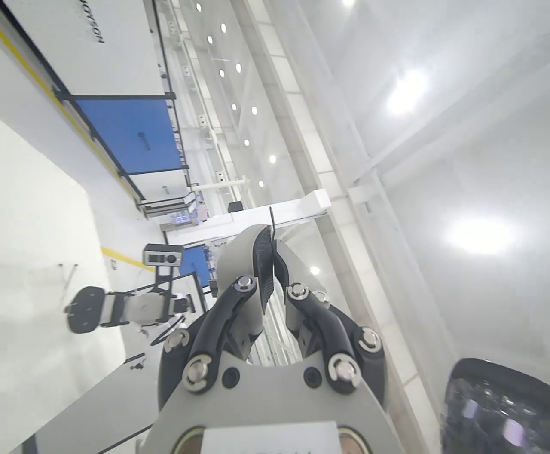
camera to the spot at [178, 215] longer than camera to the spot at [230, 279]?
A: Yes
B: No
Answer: A
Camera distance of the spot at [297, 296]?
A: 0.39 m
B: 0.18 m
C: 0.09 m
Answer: C
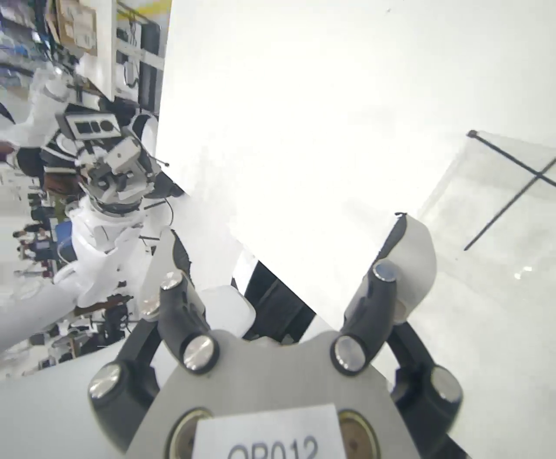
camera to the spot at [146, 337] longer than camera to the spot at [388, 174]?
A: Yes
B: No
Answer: B
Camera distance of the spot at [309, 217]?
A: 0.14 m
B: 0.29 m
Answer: B
